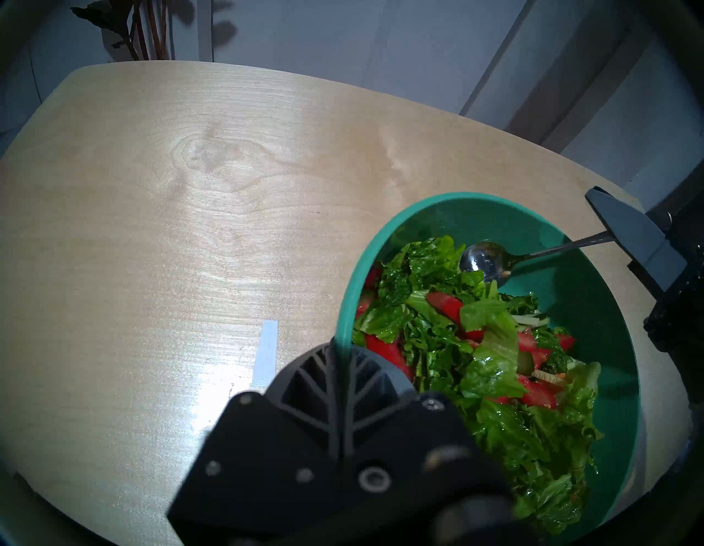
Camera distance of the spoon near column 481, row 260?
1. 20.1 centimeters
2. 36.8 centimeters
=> 1
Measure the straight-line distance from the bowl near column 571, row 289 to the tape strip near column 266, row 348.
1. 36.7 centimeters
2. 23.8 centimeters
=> 2
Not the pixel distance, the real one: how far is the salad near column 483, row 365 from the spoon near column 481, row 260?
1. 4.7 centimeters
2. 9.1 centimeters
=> 2
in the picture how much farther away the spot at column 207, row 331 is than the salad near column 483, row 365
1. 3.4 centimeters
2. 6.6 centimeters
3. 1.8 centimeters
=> 1
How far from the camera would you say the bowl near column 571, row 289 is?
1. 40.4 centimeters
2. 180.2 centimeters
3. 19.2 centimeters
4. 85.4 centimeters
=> 3
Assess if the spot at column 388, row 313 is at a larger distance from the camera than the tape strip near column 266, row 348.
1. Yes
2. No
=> 2
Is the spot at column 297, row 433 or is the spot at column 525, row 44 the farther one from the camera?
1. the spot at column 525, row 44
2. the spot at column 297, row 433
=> 1
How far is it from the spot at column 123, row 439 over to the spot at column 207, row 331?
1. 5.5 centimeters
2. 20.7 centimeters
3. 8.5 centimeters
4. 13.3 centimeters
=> 3
